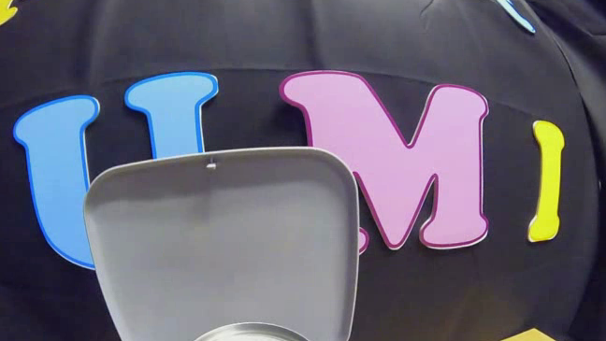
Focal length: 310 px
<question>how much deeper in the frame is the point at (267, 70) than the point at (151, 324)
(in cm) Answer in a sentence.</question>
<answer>Depth-wise, the point at (267, 70) exceeds the point at (151, 324) by 22.5 cm.</answer>
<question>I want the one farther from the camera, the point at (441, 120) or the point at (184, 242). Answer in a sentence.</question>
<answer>Of the pair the point at (441, 120) and the point at (184, 242), the one farther out is the point at (441, 120).</answer>
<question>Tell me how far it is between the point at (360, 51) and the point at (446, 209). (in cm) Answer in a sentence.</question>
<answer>Taking depth into account, the point at (360, 51) and the point at (446, 209) are 30.4 cm apart.</answer>
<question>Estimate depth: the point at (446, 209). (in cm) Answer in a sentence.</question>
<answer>The z-distance from the camera to the point at (446, 209) is 44.3 cm.</answer>
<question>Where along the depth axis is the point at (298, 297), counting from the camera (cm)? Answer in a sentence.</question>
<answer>The point at (298, 297) appears at a camera distance of 20.1 cm.</answer>
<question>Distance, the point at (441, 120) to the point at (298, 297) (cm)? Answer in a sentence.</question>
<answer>A string stretched from the point at (441, 120) to the point at (298, 297) would measure 38.5 cm.</answer>
